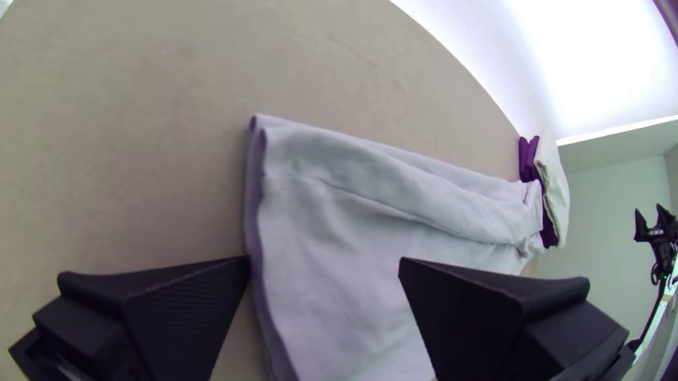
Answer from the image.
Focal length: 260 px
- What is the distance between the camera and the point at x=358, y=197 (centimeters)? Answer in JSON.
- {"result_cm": 14.4}
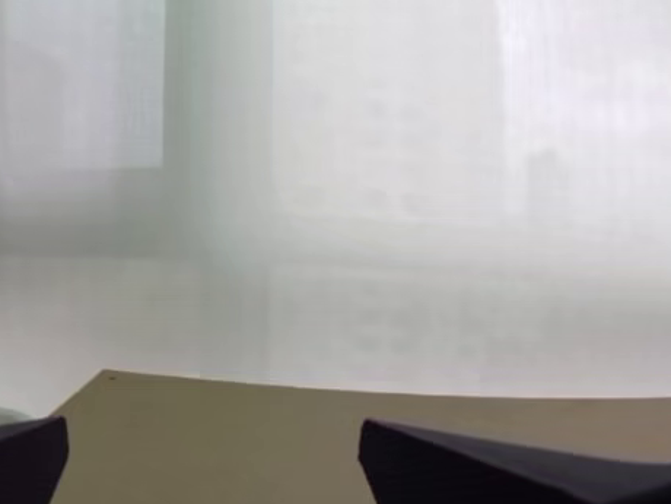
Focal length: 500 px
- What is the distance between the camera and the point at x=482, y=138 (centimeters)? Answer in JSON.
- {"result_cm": 59.0}
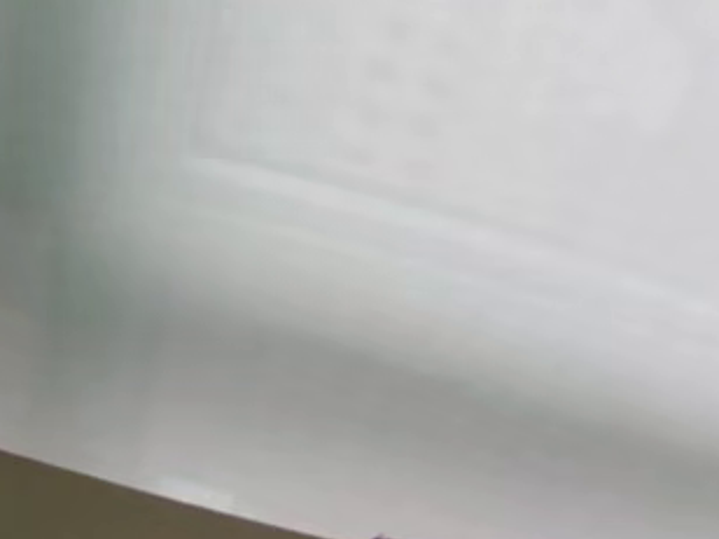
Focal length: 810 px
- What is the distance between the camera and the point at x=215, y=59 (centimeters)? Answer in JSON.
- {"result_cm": 42.7}
